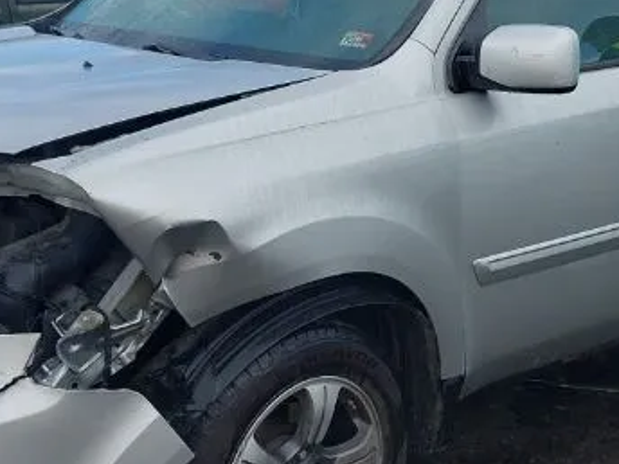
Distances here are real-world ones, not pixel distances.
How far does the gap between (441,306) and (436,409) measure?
0.99 feet

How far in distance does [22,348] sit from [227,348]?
0.47 m

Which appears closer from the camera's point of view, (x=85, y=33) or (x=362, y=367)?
(x=362, y=367)

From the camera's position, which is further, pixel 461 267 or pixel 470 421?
pixel 470 421

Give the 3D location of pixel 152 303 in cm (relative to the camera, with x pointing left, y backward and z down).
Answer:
(34, -274, 15)

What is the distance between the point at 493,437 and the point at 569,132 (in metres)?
1.27

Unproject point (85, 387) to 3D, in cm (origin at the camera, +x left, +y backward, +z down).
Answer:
(46, -264, 32)

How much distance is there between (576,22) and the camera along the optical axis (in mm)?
3689

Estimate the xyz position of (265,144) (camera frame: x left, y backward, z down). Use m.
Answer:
(0.10, -2.90, -0.20)

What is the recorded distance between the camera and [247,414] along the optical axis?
9.43 ft

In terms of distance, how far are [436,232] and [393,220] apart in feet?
0.58

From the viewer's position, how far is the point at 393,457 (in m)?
3.31

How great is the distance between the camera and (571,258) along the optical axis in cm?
364

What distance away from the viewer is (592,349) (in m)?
3.95

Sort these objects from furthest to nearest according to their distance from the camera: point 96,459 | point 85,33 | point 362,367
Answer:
point 85,33 → point 362,367 → point 96,459

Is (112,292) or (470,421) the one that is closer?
(112,292)

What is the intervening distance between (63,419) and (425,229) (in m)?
1.07

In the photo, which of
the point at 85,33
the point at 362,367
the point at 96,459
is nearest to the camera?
the point at 96,459

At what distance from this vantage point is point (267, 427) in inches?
121

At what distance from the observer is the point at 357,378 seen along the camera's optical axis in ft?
10.3

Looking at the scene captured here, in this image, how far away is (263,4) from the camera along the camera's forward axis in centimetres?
370

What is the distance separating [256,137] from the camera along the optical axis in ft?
9.50

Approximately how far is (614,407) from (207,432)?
2.27m
